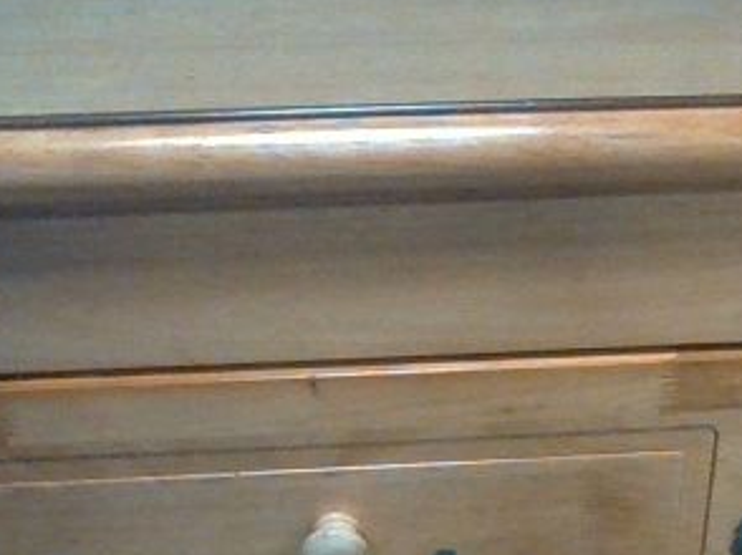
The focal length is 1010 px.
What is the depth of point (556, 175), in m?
0.311
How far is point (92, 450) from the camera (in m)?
0.364
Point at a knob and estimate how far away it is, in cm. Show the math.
Pixel: (339, 548)
Endpoints: (304, 547), (367, 547)
Size in the image = 367 - 304 = 63 px
Real size ~ 2.3 cm
Depth = focal length * real size / size in the image = 1010 * 2.3 / 63 = 36.9 cm
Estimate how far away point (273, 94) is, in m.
0.321
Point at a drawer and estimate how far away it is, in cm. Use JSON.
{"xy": [324, 500], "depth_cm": 38.2}
